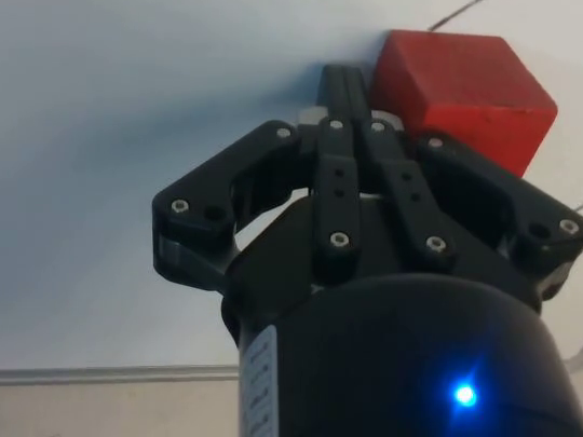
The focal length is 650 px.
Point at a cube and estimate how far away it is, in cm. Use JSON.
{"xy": [464, 96], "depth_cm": 22.4}
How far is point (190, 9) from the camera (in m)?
0.242
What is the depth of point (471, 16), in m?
0.259
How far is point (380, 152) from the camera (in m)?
0.182
